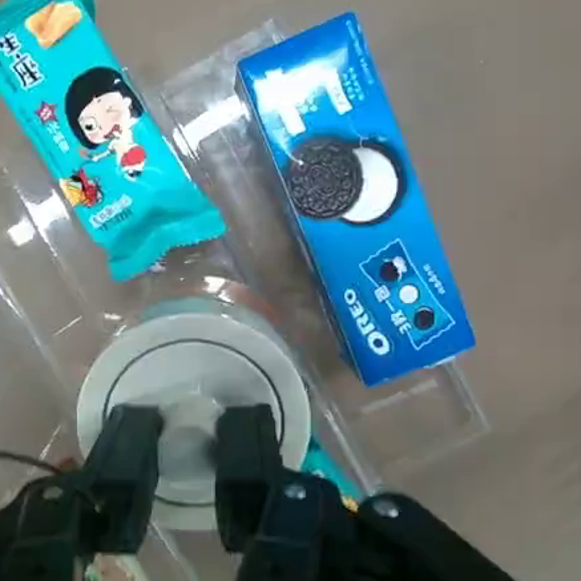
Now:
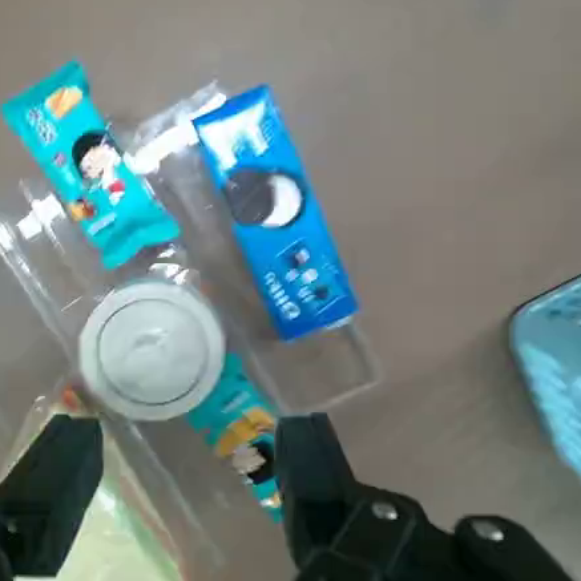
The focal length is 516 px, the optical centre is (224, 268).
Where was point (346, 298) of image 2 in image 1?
[457, 328]
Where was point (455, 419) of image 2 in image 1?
[572, 482]
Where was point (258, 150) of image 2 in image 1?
[337, 111]
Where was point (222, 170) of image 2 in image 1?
[285, 139]
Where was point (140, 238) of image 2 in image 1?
[167, 236]
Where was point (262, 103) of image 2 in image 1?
[345, 38]
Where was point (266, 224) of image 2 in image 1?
[347, 218]
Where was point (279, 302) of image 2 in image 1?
[362, 332]
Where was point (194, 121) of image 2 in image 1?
[244, 64]
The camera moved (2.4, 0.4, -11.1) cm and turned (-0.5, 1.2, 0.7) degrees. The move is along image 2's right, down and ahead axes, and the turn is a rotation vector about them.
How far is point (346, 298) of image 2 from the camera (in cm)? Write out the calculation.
In image 1: (457, 328)
Lens distortion: small
Corrected for the turn = (457, 328) rotated by (0.5, -1.2, -0.7) degrees = (445, 320)
Parallax in x = 445 - 346 = 99 px
Pixels from centre = 445 - 224 = 221 px
Depth = (focal length * move right - pixels from centre * move ahead) / parallax = (516 * 2.4 - 221 * (-11.1)) / 99 = (1238.4 - (-2453.1)) / 99 = 3691.5 / 99 = 37.3 cm
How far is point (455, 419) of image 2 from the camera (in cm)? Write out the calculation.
In image 1: (572, 482)
Lens distortion: small
Corrected for the turn = (572, 482) rotated by (0.5, -1.2, -0.7) degrees = (558, 470)
Parallax in x = 558 - 455 = 103 px
Pixels from centre = 558 - 224 = 334 px
Depth = (focal length * move right - pixels from centre * move ahead) / parallax = (516 * 2.4 - 334 * (-11.1)) / 103 = (1238.4 - (-3707.4)) / 103 = 4945.8 / 103 = 48.0 cm
